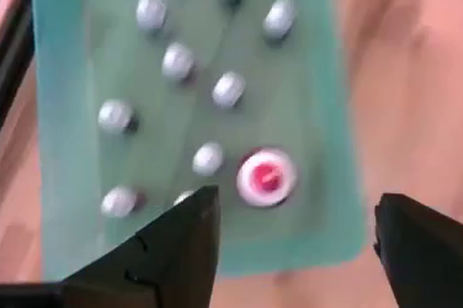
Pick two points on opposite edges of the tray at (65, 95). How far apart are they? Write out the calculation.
Actual span ≈ 21.3 cm
Opposite edges: (37, 97), (346, 84)
Span in the image = √((346 - 37)² + (97 - 84)²) = 309 px
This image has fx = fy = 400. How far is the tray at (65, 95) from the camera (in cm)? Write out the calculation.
Distance = focal length × actual span / span in the image = 400 × 21.3 / 309 = 27.6 cm
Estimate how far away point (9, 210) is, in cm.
28.9
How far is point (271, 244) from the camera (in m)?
0.29
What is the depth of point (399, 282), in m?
0.09
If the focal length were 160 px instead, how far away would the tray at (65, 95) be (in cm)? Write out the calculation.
Distance = focal length × actual span / span in the image = 160 × 21.3 / 309 = 11.0 cm
